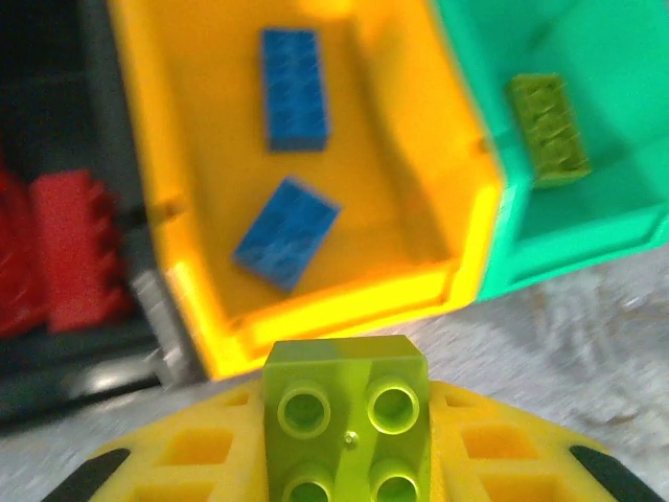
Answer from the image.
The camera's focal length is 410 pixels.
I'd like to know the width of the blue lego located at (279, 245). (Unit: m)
0.031m
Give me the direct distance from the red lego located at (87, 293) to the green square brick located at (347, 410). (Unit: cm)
13.4cm
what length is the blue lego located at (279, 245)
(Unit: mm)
47mm
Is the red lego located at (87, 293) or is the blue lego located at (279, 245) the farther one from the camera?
the blue lego
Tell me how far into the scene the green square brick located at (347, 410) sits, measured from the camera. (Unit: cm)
7.6cm
